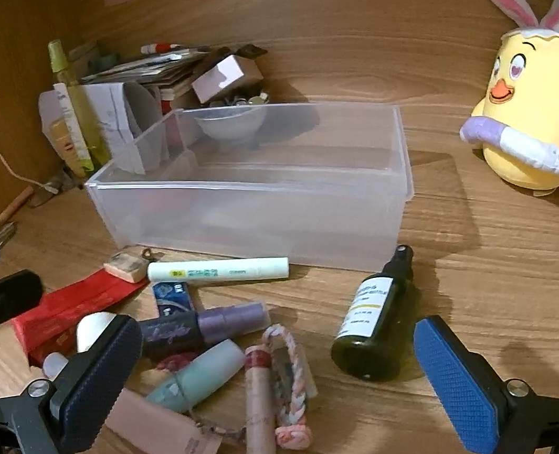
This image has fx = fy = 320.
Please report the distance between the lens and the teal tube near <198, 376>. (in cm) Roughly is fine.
17 centimetres
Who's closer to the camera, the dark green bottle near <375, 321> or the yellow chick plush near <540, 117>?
the dark green bottle
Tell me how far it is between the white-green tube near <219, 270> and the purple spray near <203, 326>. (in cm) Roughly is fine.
5 centimetres
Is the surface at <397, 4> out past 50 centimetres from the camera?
no
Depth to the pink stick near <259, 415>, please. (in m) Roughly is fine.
0.15 metres
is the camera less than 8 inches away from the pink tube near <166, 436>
yes
